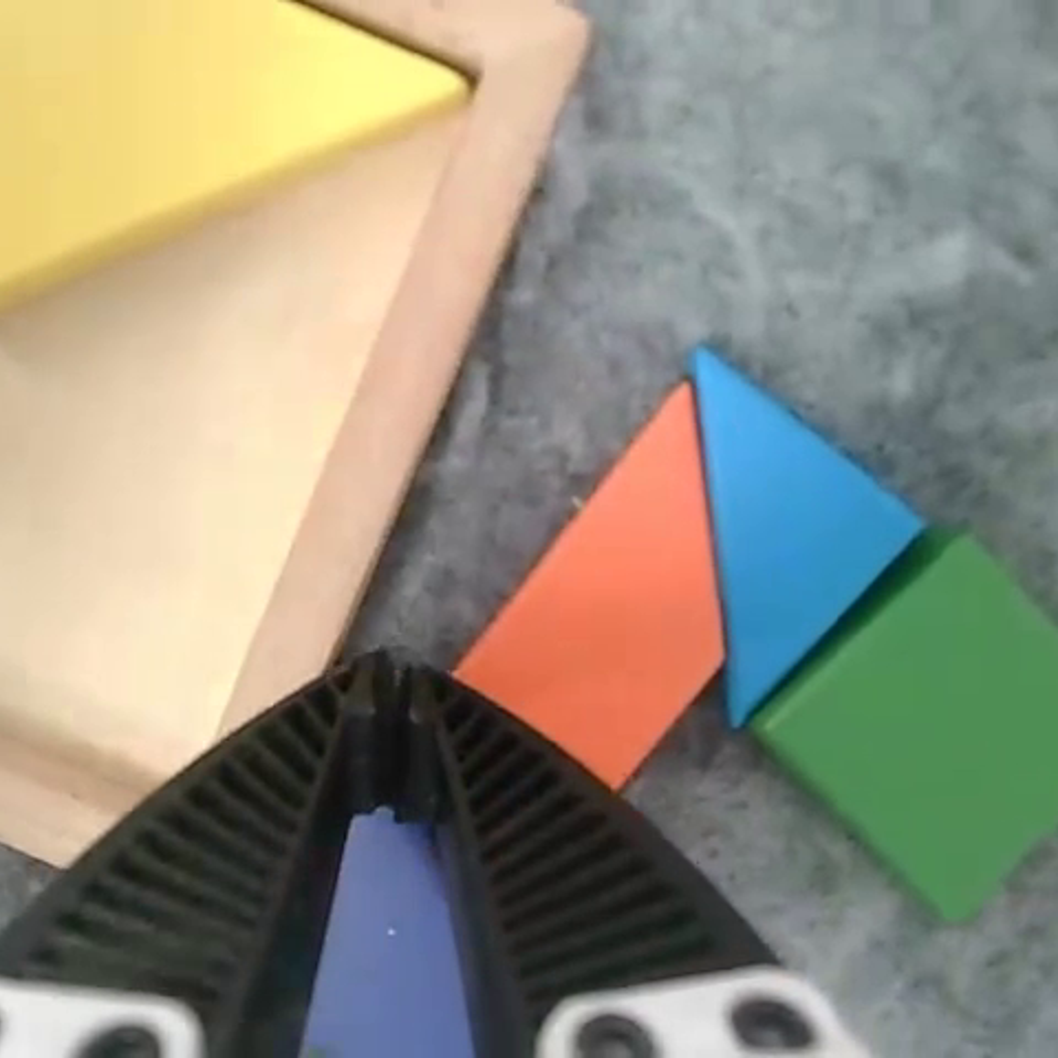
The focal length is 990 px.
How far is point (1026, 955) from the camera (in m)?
0.13
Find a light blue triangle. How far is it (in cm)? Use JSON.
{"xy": [790, 530], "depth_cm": 12.0}
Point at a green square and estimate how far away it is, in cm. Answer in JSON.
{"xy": [946, 717], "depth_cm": 12.1}
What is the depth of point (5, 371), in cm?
12.9
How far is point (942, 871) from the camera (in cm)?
12.3
